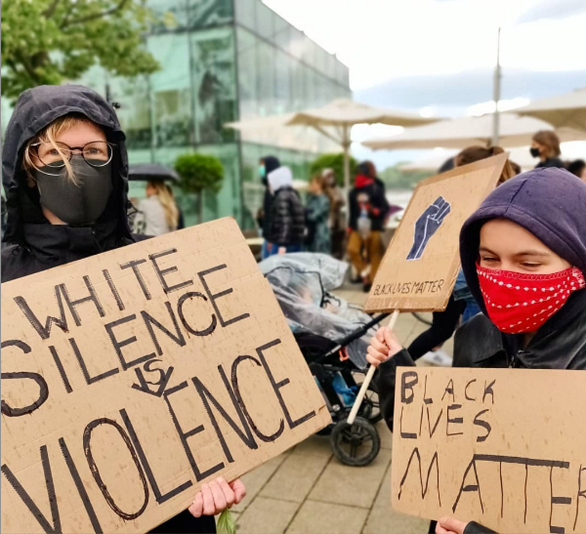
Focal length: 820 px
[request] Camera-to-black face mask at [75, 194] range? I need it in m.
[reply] 1.40 m
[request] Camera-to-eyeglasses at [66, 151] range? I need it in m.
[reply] 1.40 m
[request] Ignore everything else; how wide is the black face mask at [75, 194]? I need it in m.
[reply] 0.12 m
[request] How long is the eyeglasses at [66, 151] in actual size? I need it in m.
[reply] 0.14 m
